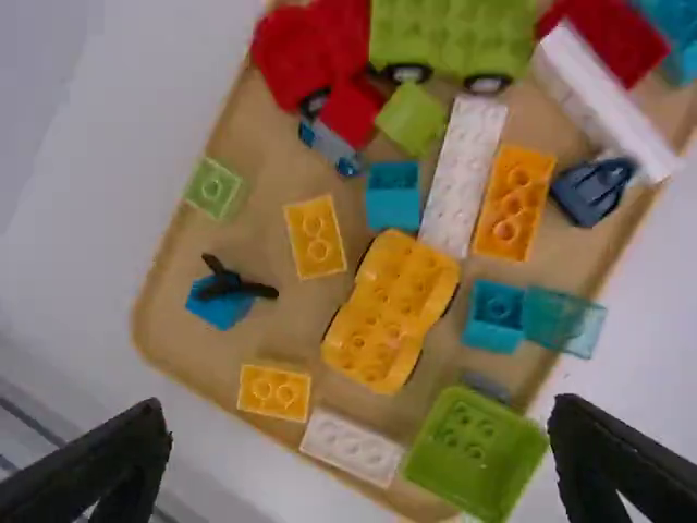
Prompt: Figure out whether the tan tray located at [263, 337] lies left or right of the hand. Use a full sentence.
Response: In this image, the tan tray located at [263, 337] sits on the gripper's left.

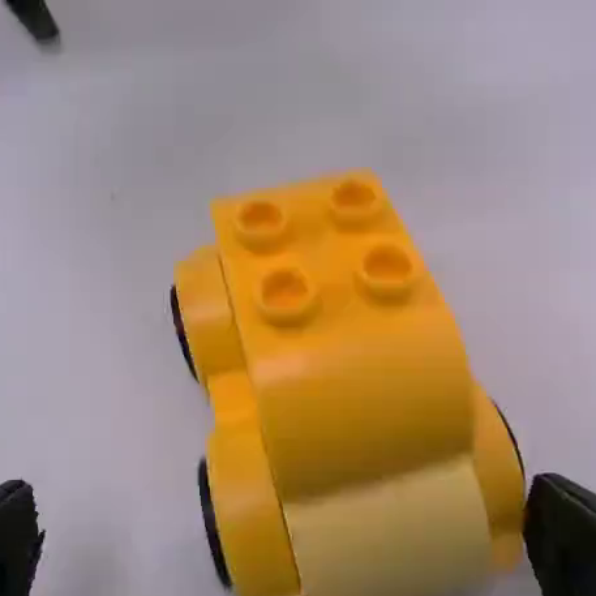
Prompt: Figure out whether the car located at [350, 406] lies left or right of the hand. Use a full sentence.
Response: In this image, the car located at [350, 406] sits on the gripper's right.

